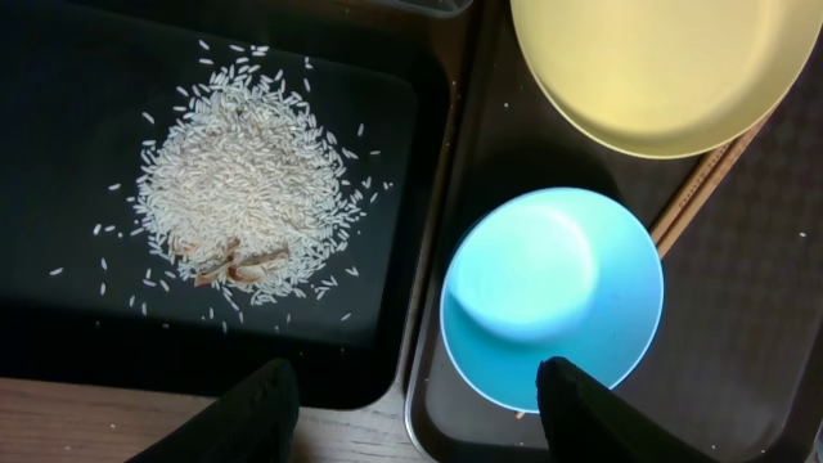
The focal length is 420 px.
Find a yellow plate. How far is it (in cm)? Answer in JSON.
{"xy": [664, 72], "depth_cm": 24.7}
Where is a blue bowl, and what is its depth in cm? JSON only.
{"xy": [553, 293], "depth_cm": 26.1}
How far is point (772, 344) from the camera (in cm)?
29.0
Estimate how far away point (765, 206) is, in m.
0.272
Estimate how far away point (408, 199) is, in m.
0.240
